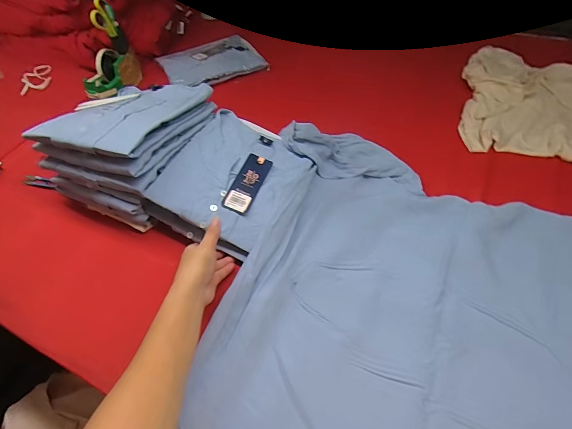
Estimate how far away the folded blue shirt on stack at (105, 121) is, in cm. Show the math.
Edge pixels: (22, 137), (212, 89)
True span ≈ 35.0 cm
Span in pixels = √((212 − 22)² + (137 − 89)²) = 196 px
Focal length ≈ 330 px
Depth = focal length × true span / span in pixels = 330 × 35.0 / 196 = 58.9 cm
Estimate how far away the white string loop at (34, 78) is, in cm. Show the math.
Edge pixels: (20, 79), (52, 69)
True span ≈ 10.0 cm
Span in pixels = √((52 − 20)² + (79 − 69)²) = 34 px
Depth = focal length × true span / span in pixels = 330 × 10.0 / 34 = 97.1 cm
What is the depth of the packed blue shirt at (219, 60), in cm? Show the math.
Edge pixels: (167, 77), (257, 52)
True span ≈ 25.9 cm
Span in pixels = √((257 − 167)² + (77 − 52)²) = 93 px
Depth = focal length × true span / span in pixels = 330 × 25.9 / 93 = 91.9 cm
